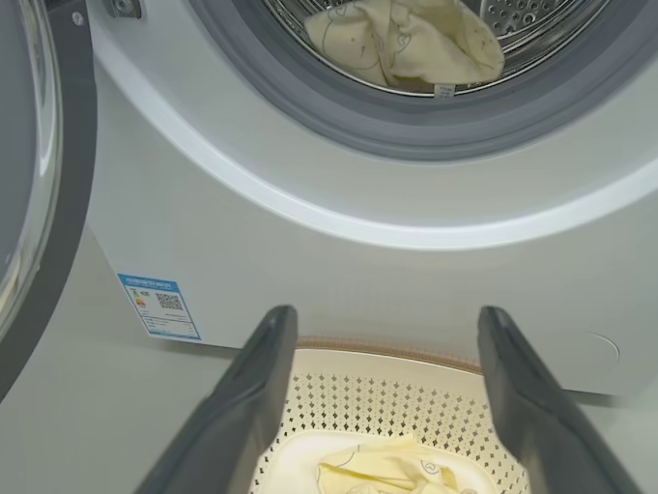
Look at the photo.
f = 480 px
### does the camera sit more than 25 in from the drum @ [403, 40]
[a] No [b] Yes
a

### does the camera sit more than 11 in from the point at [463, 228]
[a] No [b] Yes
b

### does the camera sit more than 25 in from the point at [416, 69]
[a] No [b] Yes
a

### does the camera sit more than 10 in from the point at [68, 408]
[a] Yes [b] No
a

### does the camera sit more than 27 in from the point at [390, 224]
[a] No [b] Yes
a

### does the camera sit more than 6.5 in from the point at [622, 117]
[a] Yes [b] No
a

